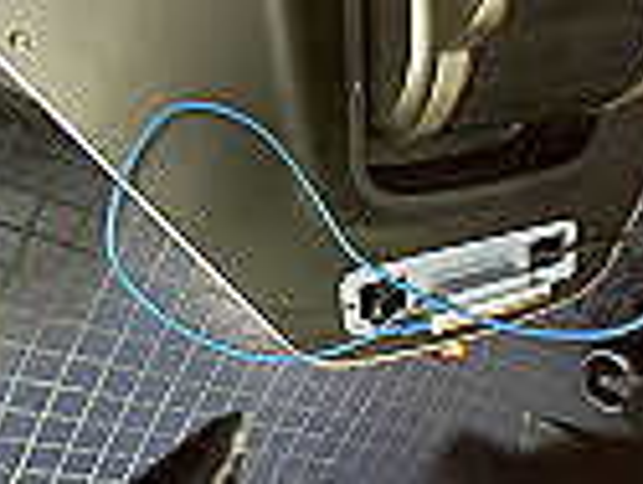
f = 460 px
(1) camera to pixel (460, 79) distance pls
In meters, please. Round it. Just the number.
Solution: 0.24
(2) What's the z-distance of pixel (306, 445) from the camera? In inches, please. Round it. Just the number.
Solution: 33
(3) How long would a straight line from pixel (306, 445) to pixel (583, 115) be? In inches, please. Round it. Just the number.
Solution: 28
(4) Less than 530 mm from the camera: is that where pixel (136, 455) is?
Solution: no
